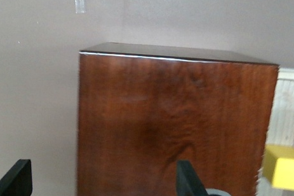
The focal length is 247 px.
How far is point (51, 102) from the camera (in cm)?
56.9
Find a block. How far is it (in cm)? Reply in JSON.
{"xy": [286, 167], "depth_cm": 36.6}
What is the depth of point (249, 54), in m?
0.500
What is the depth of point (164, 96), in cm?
32.5
